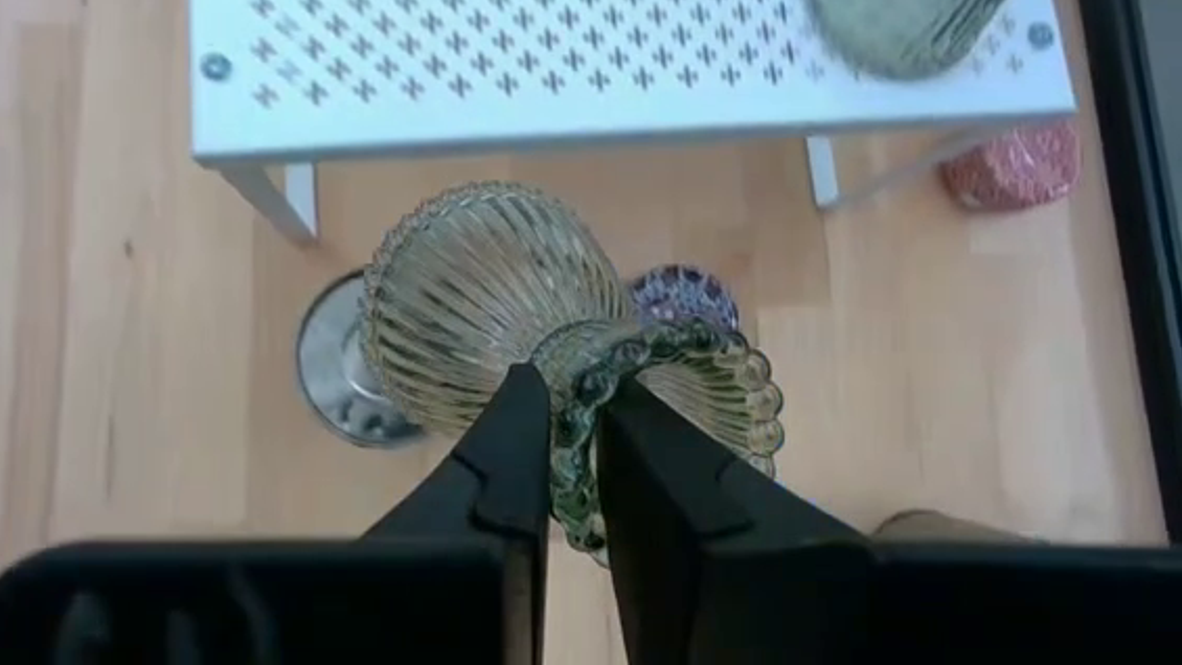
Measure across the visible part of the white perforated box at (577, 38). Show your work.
True size ≈ 31.7 cm
Endpoints: (191, 38), (1059, 38)
Apparent size = 1059 − 191 = 868 px
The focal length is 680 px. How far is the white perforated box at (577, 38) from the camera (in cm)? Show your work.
Depth = focal length × true size / apparent size = 680 × 31.7 / 868 = 24.8 cm
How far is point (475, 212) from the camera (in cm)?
14.4
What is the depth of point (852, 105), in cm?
24.3
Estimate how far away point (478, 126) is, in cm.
22.8
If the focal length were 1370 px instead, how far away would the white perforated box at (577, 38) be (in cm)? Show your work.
Depth = focal length × true size / apparent size = 1370 × 31.7 / 868 = 50.0 cm
